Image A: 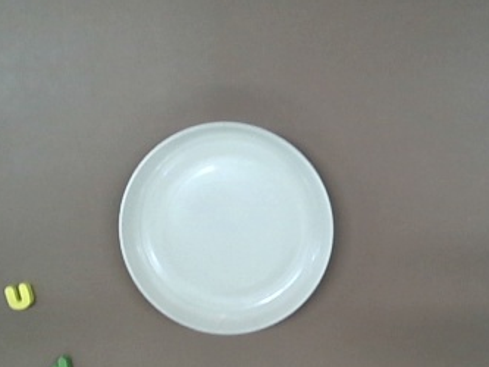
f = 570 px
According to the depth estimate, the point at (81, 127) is 55.7 cm from the camera.
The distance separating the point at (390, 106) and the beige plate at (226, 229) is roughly 19.3 cm.
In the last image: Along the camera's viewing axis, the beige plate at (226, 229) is 54.8 cm out.
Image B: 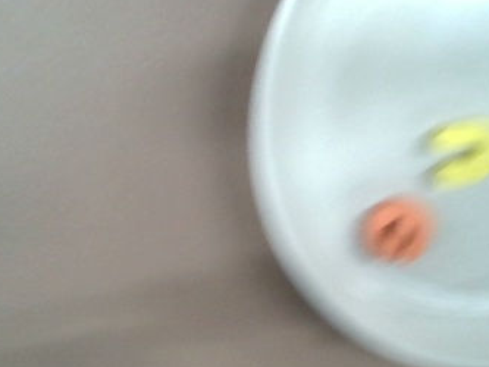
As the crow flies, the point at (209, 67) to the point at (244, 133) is 2.8 cm.
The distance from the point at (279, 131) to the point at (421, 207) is 6.8 cm.
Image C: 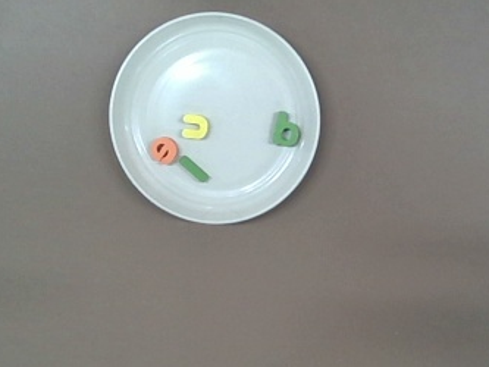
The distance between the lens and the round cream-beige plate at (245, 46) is 54.7 cm.
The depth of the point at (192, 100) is 56.1 cm.
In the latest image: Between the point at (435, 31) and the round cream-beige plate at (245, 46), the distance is 18.3 cm.
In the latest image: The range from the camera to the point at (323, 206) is 57.5 cm.
